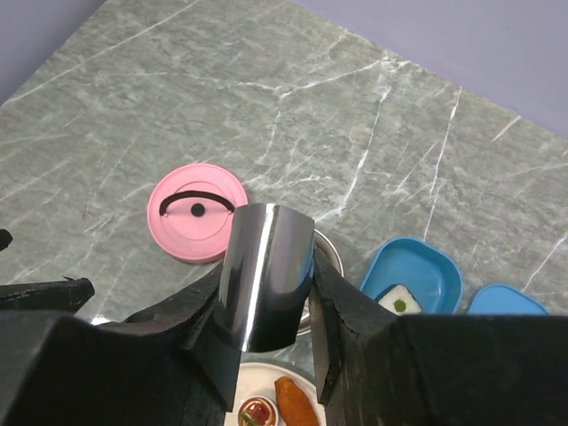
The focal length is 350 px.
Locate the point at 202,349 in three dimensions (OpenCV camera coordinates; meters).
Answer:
(-0.019, 0.030, 0.077)

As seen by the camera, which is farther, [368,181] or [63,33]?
[63,33]

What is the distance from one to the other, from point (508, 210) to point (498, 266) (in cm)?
7.8

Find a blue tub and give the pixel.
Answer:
[415, 271]

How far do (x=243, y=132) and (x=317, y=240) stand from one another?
0.193 metres

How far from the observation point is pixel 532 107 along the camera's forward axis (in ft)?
1.576

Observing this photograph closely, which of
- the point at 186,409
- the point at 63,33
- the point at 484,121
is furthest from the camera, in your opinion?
the point at 63,33

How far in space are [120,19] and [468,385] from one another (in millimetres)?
641

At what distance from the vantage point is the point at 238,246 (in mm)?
100

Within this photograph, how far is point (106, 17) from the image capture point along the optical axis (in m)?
0.524

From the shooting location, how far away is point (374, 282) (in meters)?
0.414

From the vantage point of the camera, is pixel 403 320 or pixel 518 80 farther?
pixel 518 80

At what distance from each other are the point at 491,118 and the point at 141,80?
19.73 inches

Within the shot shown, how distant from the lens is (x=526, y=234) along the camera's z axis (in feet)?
1.463

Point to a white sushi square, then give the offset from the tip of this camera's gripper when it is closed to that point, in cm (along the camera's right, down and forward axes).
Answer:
(396, 301), offset (12.3, 8.2, 24.0)

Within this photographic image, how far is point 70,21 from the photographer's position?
1.736 feet

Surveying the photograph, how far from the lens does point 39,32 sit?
0.499 meters

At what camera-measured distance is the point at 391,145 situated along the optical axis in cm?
47.5

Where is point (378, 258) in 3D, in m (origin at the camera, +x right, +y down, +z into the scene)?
(0.106, 0.057, 0.419)
